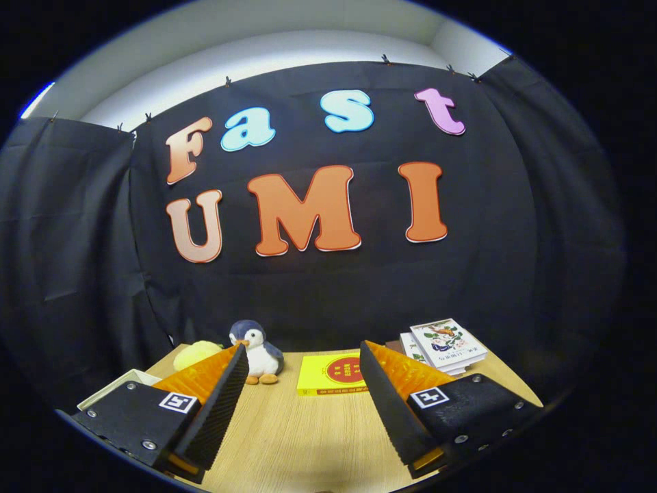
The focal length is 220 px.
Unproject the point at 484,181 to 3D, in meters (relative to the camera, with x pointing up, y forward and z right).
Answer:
(0.283, 0.668, 0.600)

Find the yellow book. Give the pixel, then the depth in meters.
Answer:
(332, 375), 0.492 meters

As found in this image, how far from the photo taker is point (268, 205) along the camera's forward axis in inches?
29.48

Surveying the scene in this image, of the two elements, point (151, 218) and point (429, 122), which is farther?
point (151, 218)

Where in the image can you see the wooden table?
(293, 438)

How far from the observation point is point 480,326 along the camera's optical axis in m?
0.719

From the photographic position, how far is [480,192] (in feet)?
2.213

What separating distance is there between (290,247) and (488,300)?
813 millimetres

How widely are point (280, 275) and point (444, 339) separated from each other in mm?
586

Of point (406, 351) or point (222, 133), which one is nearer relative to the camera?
point (406, 351)

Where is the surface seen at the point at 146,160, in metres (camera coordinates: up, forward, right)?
(0.559, 0.830, -0.953)

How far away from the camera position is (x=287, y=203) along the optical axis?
2.429 feet

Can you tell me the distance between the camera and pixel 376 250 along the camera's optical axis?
0.727 m

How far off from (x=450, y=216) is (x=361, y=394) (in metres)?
0.681

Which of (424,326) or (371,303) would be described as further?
(371,303)

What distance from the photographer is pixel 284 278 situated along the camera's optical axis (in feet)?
2.528

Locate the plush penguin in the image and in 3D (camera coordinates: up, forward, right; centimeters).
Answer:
[259,352], at (-32.9, 52.1, -17.8)

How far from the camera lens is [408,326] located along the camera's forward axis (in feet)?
2.421

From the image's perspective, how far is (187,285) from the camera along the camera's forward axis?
85.6 centimetres

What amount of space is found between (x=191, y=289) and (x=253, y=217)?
48.9cm
